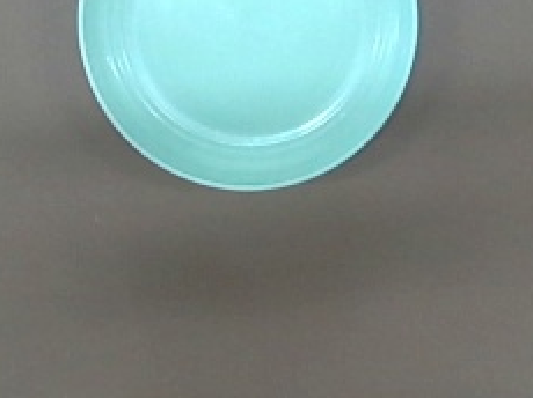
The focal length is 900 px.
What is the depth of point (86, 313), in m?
0.583
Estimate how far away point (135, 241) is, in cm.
57.4
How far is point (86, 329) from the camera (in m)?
0.585
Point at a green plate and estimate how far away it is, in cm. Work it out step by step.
Location: (251, 24)
Edge pixels: (77, 21), (418, 21)
Size in the image = 418 - 77 = 341 px
Actual size ≈ 19.8 cm
Distance = focal length · actual size / size in the image = 900 · 19.8 / 341 = 52.3 cm
